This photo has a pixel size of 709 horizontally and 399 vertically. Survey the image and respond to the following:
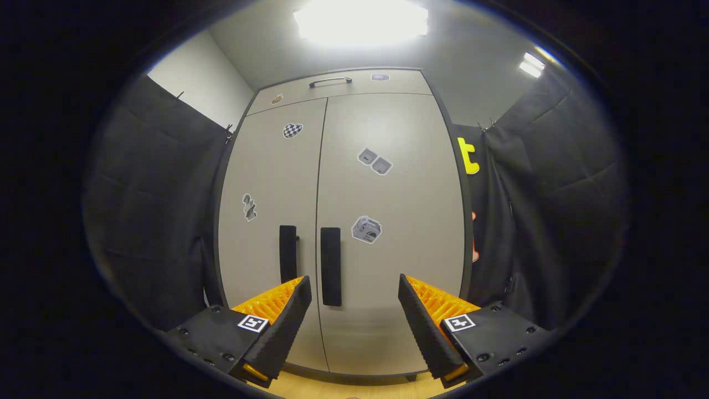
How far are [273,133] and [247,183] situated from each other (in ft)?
0.453

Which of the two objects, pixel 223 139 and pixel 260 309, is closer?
pixel 260 309

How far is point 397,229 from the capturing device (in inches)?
10.15

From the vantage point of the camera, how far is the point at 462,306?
0.250 ft

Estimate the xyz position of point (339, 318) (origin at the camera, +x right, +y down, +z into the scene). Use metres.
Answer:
(-0.026, 0.218, 0.241)

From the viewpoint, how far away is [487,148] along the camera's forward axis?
2.354ft

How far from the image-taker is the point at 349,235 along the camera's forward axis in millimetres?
267

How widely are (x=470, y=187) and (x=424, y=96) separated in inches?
23.81

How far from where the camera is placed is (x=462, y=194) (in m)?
0.250

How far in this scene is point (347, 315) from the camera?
0.790 ft

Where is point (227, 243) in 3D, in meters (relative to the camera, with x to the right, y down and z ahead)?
(-0.274, 0.097, 0.301)

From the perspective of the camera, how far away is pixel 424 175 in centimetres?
26.9

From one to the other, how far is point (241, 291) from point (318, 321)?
180 mm

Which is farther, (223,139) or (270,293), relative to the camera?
(223,139)

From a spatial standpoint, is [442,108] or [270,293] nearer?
[270,293]

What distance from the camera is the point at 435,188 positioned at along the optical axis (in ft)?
0.857

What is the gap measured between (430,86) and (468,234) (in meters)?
0.386

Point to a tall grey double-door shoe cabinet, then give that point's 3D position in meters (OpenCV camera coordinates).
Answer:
(344, 221), at (-0.017, 0.032, 0.273)
